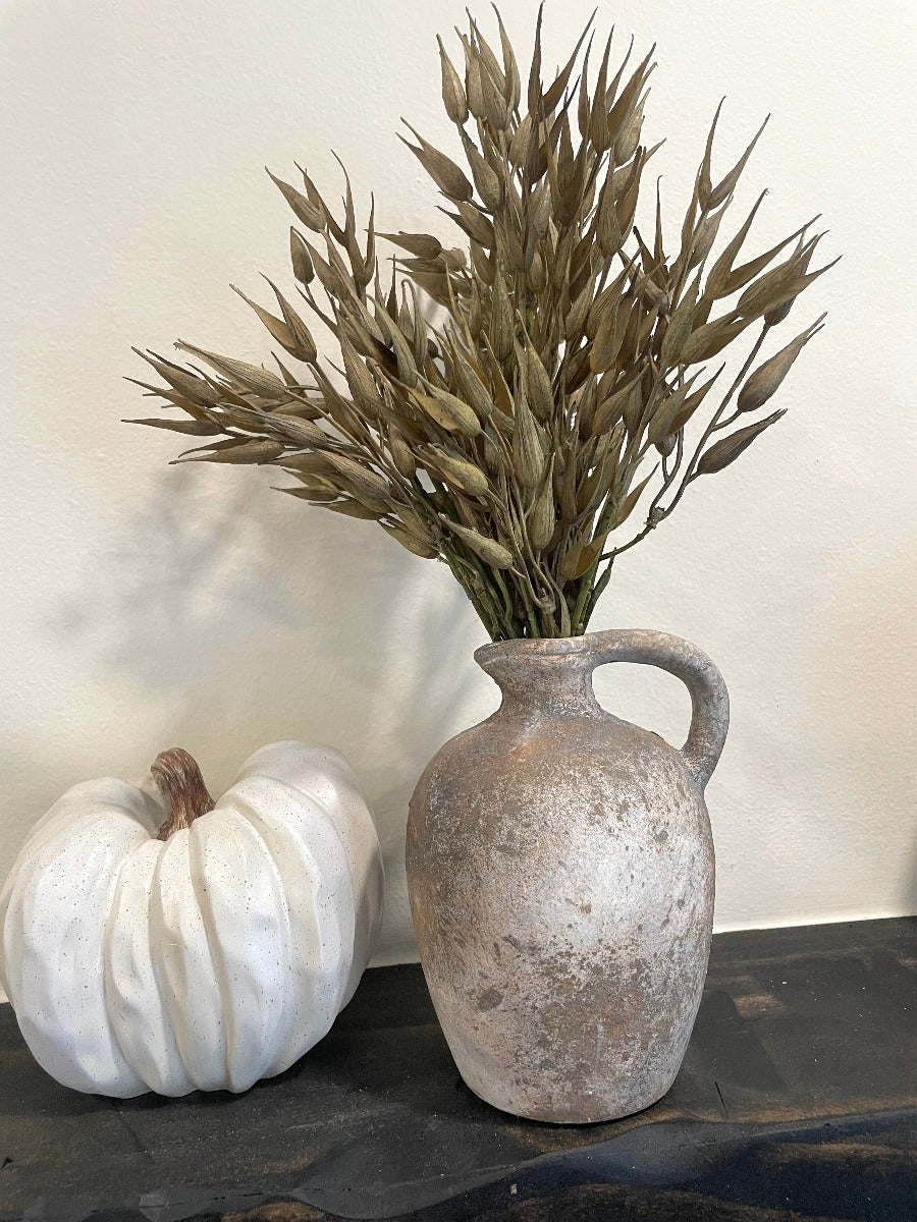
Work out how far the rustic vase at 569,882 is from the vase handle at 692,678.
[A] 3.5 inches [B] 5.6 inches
B
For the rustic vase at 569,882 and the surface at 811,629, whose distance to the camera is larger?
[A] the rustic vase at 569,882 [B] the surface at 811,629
B
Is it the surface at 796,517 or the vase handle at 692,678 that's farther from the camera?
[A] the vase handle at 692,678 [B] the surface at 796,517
B
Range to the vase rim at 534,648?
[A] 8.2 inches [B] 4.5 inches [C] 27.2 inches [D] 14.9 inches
C
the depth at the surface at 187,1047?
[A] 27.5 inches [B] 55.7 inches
A
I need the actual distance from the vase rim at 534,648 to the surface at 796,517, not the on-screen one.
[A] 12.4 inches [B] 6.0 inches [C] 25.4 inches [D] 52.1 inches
A
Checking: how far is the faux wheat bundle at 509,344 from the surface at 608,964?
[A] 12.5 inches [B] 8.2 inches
A
